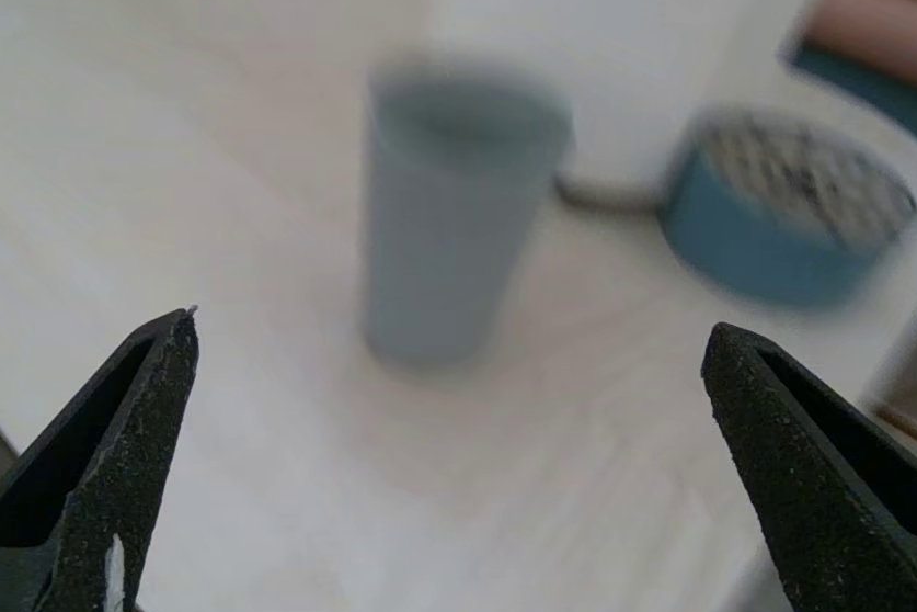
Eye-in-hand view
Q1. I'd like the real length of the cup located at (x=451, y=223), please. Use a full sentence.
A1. The longest side of the cup located at (x=451, y=223) is approximately 0.122 meters.

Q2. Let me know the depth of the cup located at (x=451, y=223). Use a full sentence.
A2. Measured from the camera, the cup located at (x=451, y=223) is 0.255 meters away.

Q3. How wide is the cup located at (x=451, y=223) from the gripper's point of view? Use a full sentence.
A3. Measured across, the cup located at (x=451, y=223) comes to 0.065 meters.

